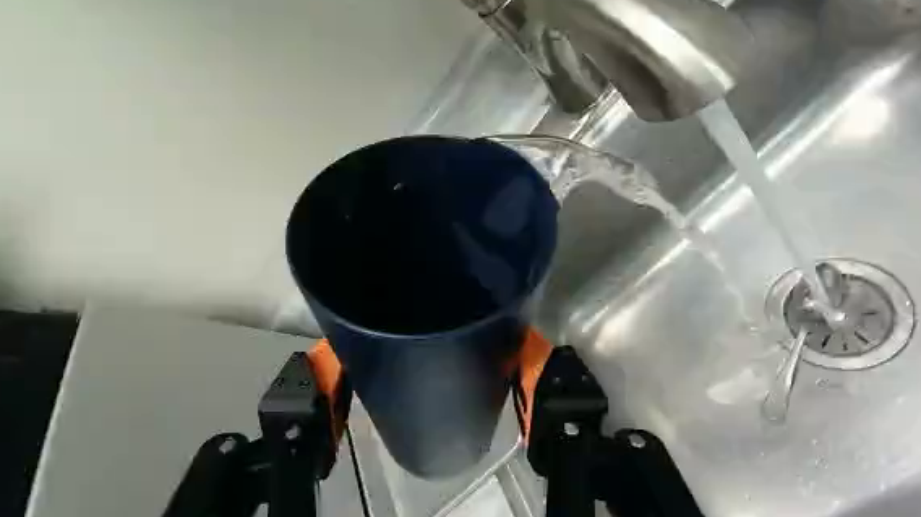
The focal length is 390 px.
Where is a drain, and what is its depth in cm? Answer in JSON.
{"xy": [873, 333], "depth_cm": 35.7}
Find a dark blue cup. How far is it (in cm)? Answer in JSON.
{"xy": [422, 239], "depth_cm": 15.6}
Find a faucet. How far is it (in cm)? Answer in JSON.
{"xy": [595, 25], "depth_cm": 17.8}
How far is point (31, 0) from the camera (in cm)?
29.4
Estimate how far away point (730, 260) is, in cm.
45.2
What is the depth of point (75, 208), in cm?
40.9
